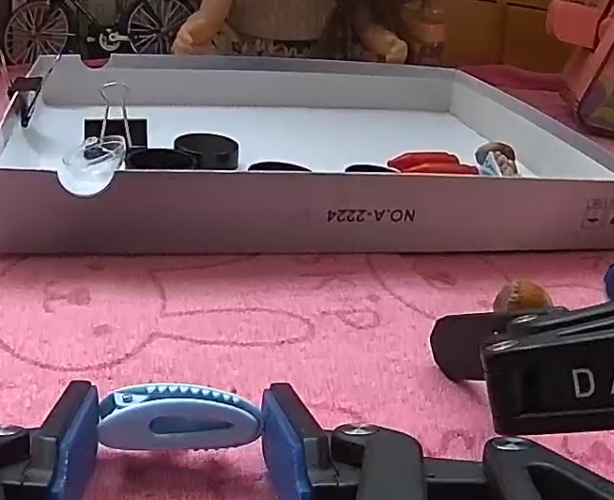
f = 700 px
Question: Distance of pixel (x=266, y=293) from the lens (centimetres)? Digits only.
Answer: 25.0

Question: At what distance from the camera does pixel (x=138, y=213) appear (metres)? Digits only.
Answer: 0.254

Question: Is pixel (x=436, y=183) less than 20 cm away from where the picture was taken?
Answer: No.

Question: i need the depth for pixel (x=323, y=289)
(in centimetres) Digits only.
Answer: 25.7

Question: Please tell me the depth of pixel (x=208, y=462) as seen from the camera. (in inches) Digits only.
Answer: 6.7

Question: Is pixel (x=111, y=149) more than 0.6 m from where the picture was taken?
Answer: No.

